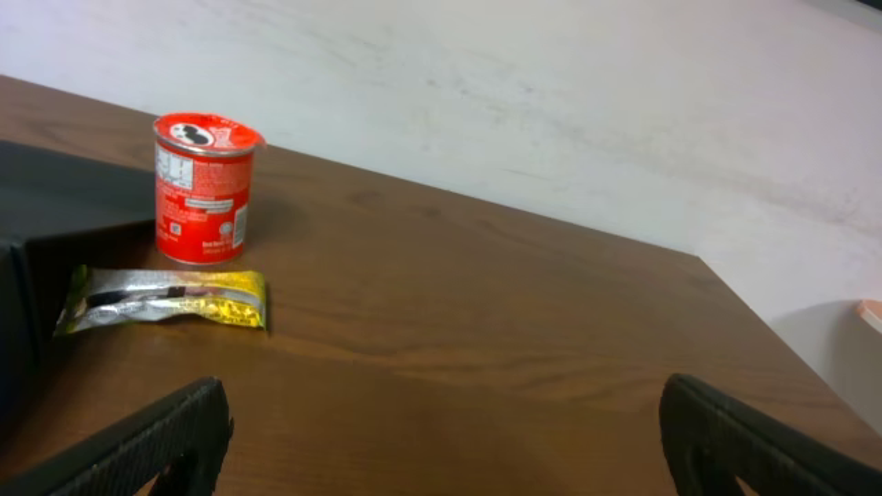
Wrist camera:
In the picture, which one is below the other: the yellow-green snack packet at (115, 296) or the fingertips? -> the fingertips
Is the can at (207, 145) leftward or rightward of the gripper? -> left
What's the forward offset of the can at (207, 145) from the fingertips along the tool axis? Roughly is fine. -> about 25 cm
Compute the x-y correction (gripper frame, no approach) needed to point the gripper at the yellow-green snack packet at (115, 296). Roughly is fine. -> left: 21 cm / down: 8 cm
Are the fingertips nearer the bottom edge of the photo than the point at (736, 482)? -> no
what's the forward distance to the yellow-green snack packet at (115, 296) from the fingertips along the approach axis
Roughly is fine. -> about 17 cm
